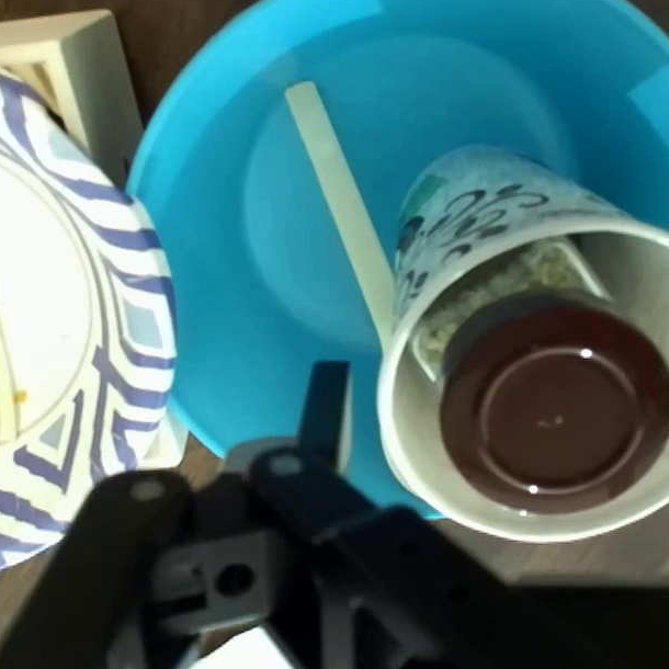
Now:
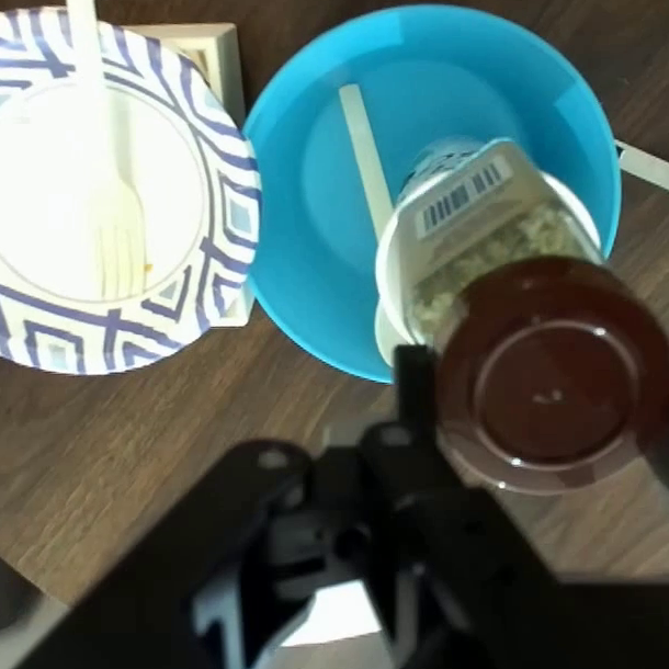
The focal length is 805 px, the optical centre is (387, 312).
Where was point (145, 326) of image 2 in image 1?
[19, 498]
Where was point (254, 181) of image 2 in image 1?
[157, 265]
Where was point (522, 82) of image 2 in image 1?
[566, 56]
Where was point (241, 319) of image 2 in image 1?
[172, 457]
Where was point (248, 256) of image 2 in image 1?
[161, 380]
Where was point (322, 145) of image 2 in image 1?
[270, 177]
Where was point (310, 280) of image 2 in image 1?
[273, 377]
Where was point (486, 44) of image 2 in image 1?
[508, 1]
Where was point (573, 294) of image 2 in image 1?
moved
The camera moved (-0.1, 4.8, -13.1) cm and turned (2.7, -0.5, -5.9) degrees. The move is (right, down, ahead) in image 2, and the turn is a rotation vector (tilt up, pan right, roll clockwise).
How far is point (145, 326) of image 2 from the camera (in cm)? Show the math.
Same point in image 1: (19, 498)
Lens distortion: small
With the camera's turn undone = (19, 498) rotated by (-2.7, 0.5, 5.9) degrees = (4, 499)
Shift in y = 499 - 326 = 173 px
Pixels from centre = 499 - 312 = 187 px
Depth = (focal length * move down - pixels from centre * move ahead) / shift = (805 * 4.8 - 187 * (-13.1)) / 173 = (3864 - (-2449.7)) / 173 = 6313.7 / 173 = 36.5 cm
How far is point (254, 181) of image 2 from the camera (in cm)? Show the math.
Same point in image 1: (157, 265)
Lens distortion: small
With the camera's turn undone = (157, 265) rotated by (-2.7, 0.5, 5.9) degrees = (169, 280)
Shift in y = 280 - 181 = 99 px
Pixels from centre = 280 - 312 = -32 px
Depth = (focal length * move down - pixels from centre * move ahead) / shift = (805 * 4.8 - (-32) * (-13.1)) / 99 = (3864 - 419.2) / 99 = 3444.8 / 99 = 34.8 cm
